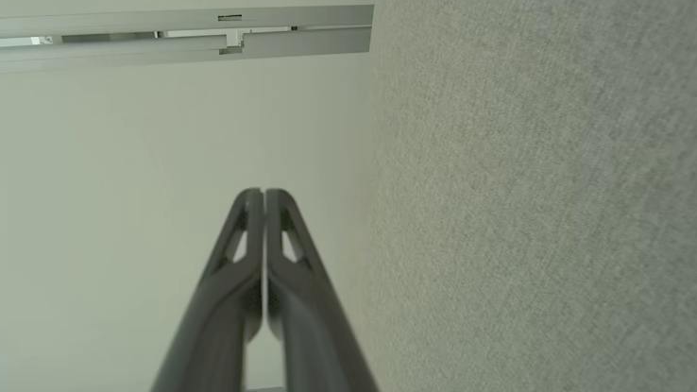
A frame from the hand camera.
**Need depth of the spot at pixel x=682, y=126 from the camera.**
Depth: 151 mm.

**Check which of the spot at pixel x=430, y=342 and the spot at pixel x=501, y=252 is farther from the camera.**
The spot at pixel x=430, y=342 is the more distant one.

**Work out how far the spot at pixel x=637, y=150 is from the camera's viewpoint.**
Depth: 165 mm.

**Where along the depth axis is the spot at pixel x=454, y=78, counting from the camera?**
Maybe 263 mm.

